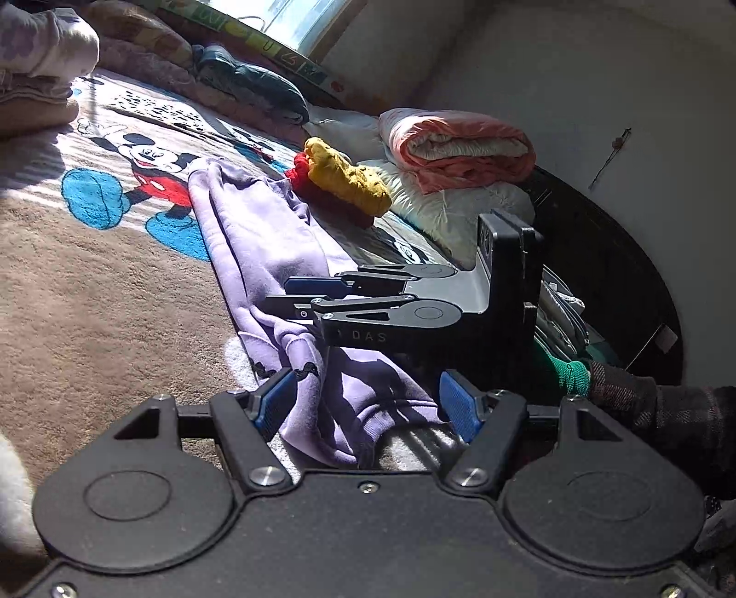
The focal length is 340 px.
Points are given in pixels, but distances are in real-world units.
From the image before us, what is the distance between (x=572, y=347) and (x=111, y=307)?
2.874 ft

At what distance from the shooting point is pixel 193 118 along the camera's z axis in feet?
2.52

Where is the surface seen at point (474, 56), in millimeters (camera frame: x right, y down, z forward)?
(680, -1547, 1749)

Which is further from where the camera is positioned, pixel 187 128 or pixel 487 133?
pixel 487 133

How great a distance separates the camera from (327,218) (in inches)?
25.88

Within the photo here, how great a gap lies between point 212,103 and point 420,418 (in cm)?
130.4

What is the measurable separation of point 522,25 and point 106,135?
7.704 feet

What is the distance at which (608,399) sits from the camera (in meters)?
0.23

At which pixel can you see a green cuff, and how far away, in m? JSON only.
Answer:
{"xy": [570, 372], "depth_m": 0.242}

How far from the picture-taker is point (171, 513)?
0.04m

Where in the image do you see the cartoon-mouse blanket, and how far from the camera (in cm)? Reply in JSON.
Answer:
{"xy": [92, 285], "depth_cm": 17.3}

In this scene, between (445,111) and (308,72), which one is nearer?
(445,111)

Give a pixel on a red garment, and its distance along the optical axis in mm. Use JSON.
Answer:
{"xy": [303, 179], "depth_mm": 655}

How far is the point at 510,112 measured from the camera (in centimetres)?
156.8

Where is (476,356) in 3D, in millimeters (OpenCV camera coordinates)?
(71, 40, 219)

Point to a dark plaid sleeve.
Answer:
[667,414]

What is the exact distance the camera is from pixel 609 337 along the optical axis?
109.2cm

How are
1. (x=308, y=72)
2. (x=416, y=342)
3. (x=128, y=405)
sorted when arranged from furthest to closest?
(x=308, y=72), (x=416, y=342), (x=128, y=405)

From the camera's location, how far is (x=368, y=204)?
706mm

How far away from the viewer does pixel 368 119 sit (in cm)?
163.6

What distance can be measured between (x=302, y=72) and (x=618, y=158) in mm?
1669
